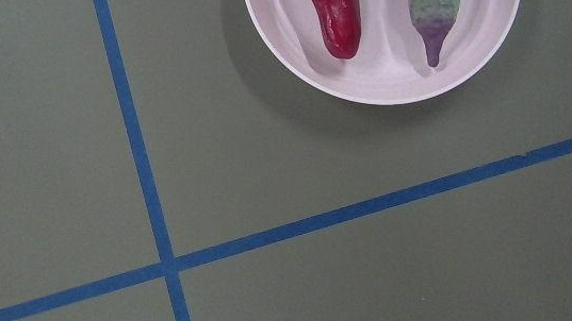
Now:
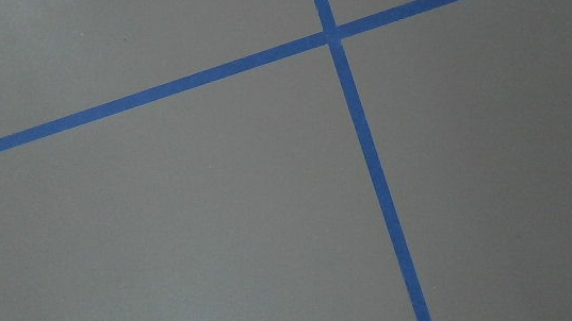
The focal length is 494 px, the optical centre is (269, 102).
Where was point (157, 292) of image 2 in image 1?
out of view
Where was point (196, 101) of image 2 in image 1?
out of view
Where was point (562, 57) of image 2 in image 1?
[398, 298]
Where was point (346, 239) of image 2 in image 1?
out of view
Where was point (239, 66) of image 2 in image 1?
[68, 297]
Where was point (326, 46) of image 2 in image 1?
[162, 278]
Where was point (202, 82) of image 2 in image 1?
[28, 313]
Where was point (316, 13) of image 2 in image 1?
[154, 242]
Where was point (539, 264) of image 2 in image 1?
out of view
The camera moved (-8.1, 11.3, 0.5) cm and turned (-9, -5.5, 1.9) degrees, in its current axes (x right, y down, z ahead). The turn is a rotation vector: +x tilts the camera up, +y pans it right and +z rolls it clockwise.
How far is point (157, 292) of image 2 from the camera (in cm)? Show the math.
Match in image 1: out of view, so can't triangulate
Depth by eye ≈ 38.9 cm
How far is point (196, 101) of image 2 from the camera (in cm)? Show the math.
Match in image 1: out of view, so can't triangulate
Depth by eye ≈ 38.1 cm
